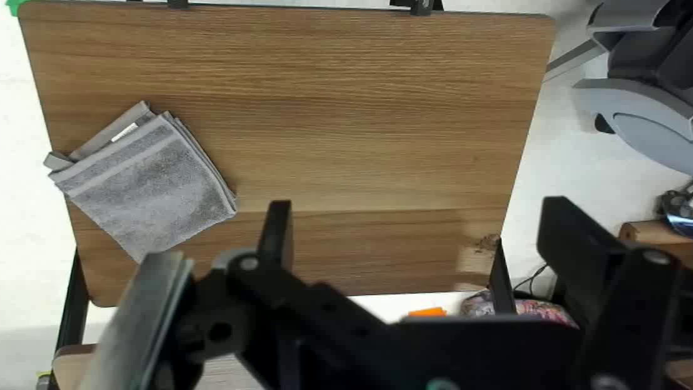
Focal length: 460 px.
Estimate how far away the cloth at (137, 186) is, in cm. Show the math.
Actual size ≈ 17.5 cm
Opposite edges: (87, 215), (202, 150)
Size in pixels = √((202 − 87)² + (215 − 150)²) = 132 px
Distance from the camera = focal length × actual size ÷ size in pixels = 460 × 17.5 ÷ 132 = 61.0 cm
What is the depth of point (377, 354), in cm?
7.6
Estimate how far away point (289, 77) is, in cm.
56.6
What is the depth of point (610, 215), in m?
1.690
